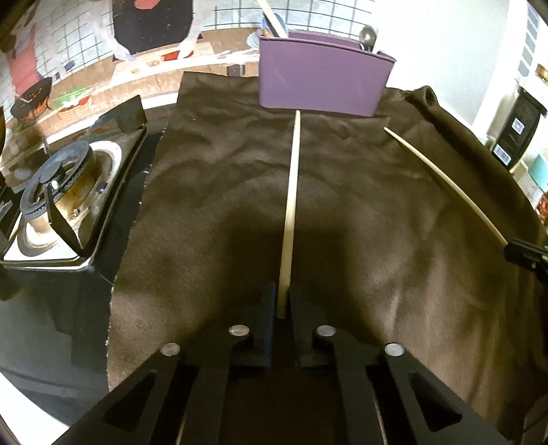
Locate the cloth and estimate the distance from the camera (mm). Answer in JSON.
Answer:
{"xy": [215, 186], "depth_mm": 175}

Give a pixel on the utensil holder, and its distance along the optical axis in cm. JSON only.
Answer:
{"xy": [323, 81], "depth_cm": 24.6}

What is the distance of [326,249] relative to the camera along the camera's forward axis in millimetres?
148

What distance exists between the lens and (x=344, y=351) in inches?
2.53

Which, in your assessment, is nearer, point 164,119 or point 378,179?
point 378,179

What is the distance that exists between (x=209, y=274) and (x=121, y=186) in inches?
5.37

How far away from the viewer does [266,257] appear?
14.1cm

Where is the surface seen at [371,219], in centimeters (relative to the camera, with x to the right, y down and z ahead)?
(7.8, -0.3, 16.7)

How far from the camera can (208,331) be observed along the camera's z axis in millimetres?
108

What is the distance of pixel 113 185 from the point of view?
171mm

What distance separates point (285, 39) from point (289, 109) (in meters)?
0.099

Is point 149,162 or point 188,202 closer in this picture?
point 188,202

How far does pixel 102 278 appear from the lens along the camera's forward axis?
123 mm

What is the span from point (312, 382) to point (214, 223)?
11.9 centimetres

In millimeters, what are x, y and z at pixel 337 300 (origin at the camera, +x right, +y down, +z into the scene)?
(38, 47, 125)

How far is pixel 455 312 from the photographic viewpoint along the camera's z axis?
11.5 cm

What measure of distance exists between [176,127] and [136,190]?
9.1cm

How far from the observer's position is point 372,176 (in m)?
0.200

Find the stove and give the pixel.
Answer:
(59, 201)

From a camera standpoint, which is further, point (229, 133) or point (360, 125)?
point (360, 125)
